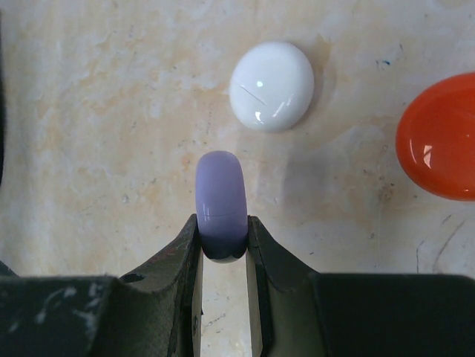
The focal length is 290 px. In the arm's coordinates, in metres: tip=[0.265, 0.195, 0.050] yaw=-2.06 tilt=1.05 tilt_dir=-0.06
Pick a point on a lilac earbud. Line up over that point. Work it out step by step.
Lilac earbud: pixel (221, 208)
Where the gripper would land: (265, 215)
Offset right in the image ≈ 0.023 m (measured parallel to the ground, though from here the point appears left of the landing spot)
Offset up in the image ≈ 0.009 m
Image right, in the arm's axes = (cos(yaw), sin(yaw)) = (cos(-2.06), sin(-2.06)) = (-0.470, -0.883)
Image up, in the arm's axes = (-sin(yaw), cos(yaw)) = (0.883, -0.470)
Move = offset right × image right + offset up × image up = 0.023 × (-0.470, -0.883) + 0.009 × (0.883, -0.470) = (-0.003, -0.025) m
Target = tip + move = (0.265, 0.195) + (-0.003, -0.025) = (0.262, 0.170) m
Distance to move = √((-0.003)² + (-0.025)²) = 0.025 m
Lined up to begin with (within 0.02 m)? 0.025 ≥ 0.02, so no
